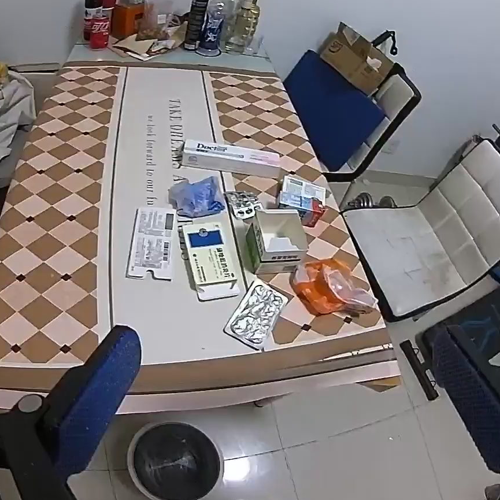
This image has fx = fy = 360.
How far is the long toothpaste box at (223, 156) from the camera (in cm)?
74.9
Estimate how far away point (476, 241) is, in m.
1.159
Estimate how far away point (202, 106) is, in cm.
84.3
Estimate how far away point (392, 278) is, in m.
1.113
